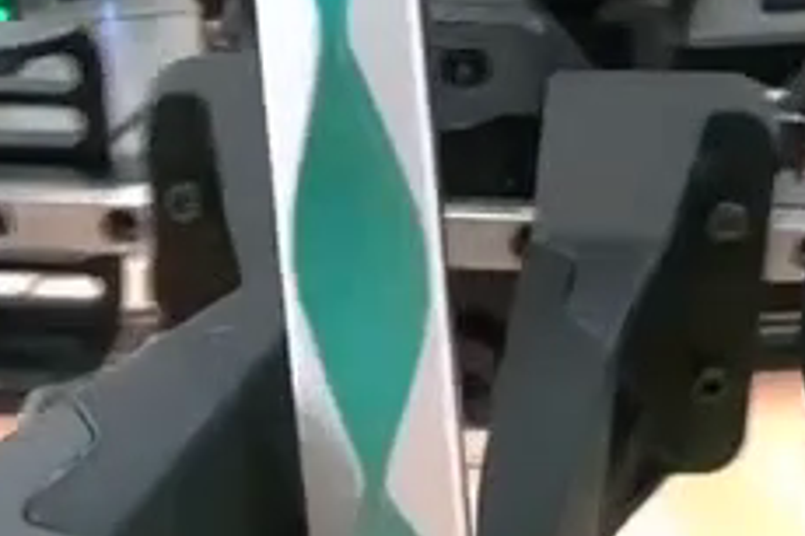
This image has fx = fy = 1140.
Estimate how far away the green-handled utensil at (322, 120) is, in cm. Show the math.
Actual size: about 1.1 cm
Edge pixels: (266, 125), (427, 111)
Size in pixels = sqrt((427 - 266)^2 + (125 - 111)^2) = 162 px
Distance = focal length * actual size / size in pixels = 1140 * 1.1 / 162 = 7.7 cm
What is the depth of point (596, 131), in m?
0.142
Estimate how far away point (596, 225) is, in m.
0.134
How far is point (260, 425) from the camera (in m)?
0.078
